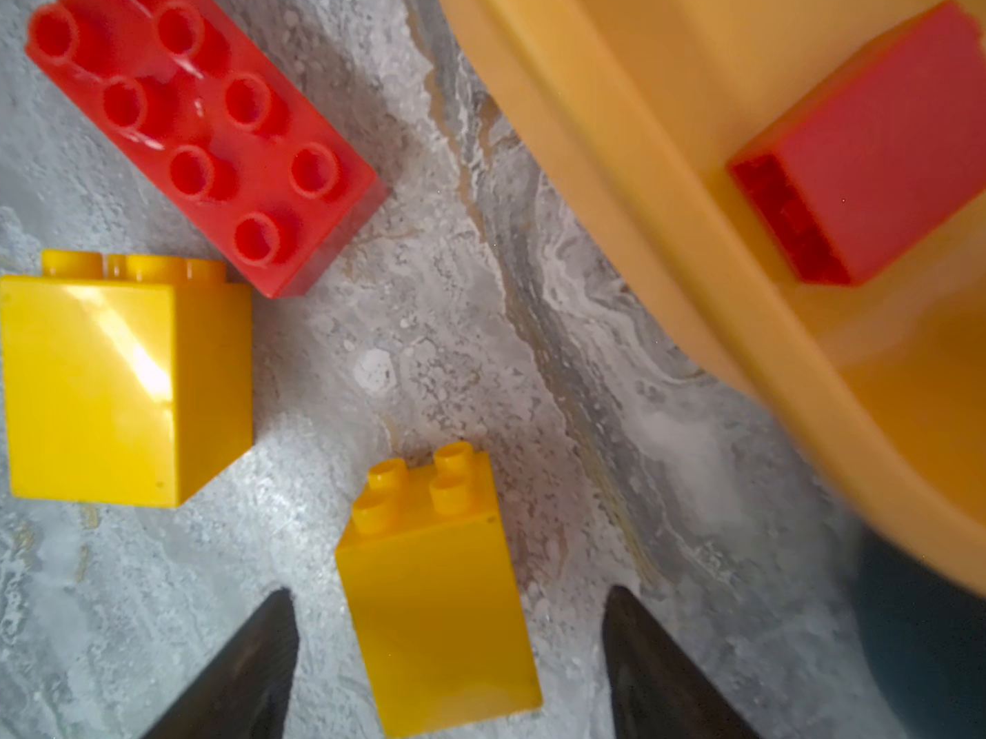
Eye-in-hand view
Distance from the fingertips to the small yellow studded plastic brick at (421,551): 18 millimeters.
